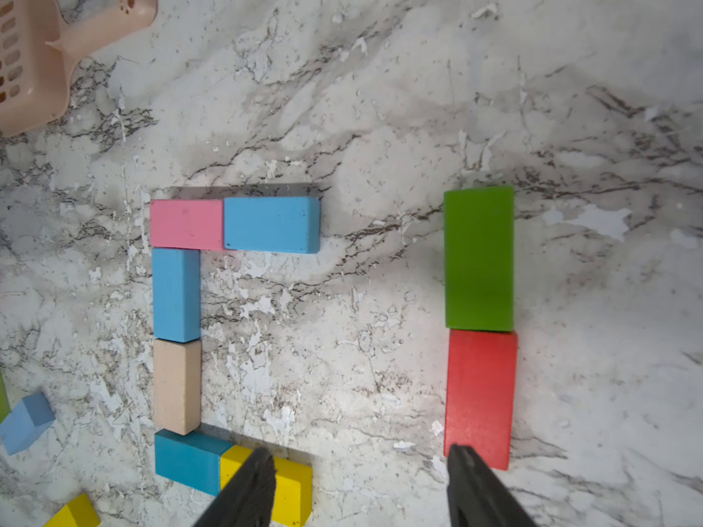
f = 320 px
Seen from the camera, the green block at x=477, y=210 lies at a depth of 14cm.
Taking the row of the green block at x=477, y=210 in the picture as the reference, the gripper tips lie below it.
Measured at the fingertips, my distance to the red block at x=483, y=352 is 8cm.
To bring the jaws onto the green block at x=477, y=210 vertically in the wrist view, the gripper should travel 5cm up.
